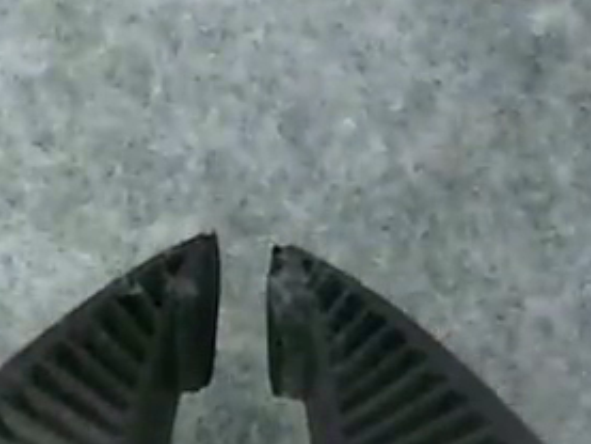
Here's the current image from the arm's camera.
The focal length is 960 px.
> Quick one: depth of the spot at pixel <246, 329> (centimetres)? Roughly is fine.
14 cm
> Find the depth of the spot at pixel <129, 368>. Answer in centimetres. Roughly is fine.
10 cm
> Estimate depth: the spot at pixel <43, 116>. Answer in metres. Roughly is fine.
0.14 m
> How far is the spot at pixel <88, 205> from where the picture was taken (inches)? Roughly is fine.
5 in
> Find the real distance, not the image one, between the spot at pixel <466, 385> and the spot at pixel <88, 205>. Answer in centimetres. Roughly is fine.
6 cm
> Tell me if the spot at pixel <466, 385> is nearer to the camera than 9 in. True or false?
True
